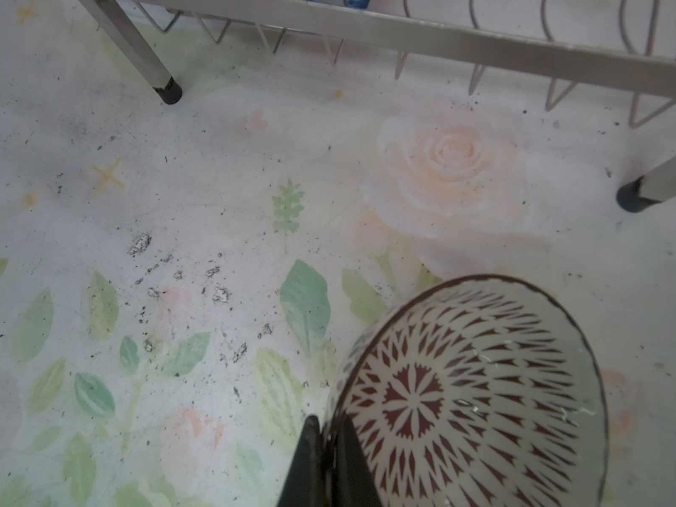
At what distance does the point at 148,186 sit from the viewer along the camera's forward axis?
0.202 metres

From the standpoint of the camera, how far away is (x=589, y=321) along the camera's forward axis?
158 millimetres

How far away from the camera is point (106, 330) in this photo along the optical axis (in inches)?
7.12

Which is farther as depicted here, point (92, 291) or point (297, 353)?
point (92, 291)

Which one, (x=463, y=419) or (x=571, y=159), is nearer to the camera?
(x=463, y=419)

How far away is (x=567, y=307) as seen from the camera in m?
0.161

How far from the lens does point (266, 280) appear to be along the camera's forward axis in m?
0.179

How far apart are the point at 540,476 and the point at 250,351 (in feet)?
0.490

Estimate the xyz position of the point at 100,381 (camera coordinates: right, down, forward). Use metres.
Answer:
(-0.154, 0.077, 0.174)

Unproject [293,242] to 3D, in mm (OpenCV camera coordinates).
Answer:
(-29, -6, 183)

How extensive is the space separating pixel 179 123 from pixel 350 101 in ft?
0.416

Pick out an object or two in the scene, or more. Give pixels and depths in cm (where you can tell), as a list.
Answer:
- grey-green geometric bowl [470, 394]
- dish rack [457, 43]: 10.9 cm

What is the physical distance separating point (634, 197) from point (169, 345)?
0.283 m

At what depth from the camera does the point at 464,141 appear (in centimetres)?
18.8

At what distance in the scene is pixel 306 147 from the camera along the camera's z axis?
197 millimetres

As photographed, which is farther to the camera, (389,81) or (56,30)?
(56,30)

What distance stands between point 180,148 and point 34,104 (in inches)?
5.53

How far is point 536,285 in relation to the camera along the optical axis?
0.535 feet
